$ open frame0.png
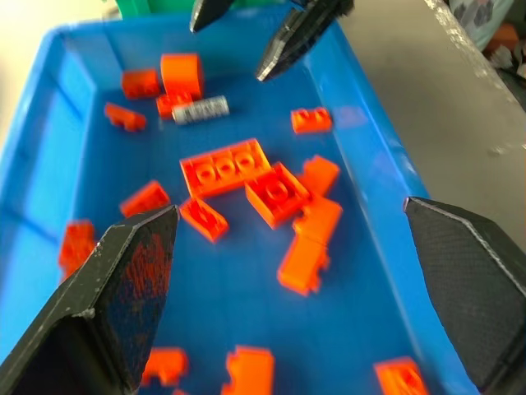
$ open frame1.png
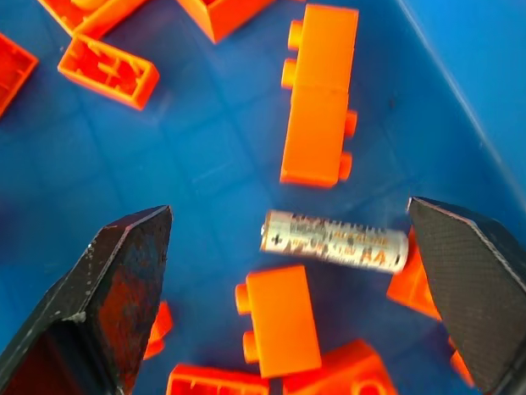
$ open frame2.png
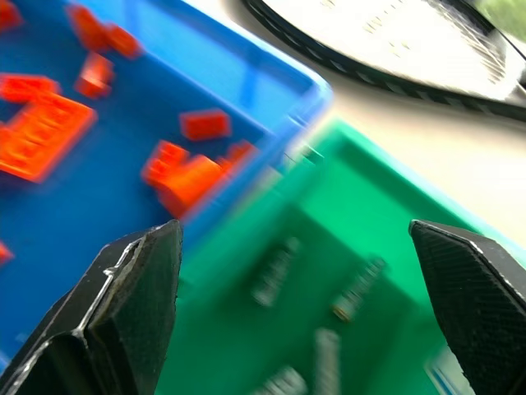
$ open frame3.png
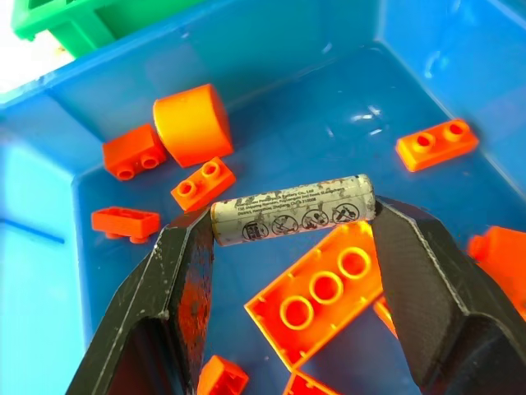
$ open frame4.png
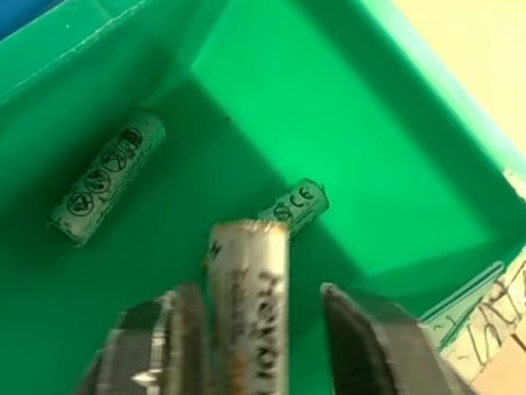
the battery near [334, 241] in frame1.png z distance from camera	10.6 centimeters
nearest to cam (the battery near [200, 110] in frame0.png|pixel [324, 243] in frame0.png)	Pixel [324, 243] in frame0.png
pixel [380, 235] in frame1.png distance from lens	10.7 centimeters
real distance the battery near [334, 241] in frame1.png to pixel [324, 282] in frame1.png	1.7 centimeters
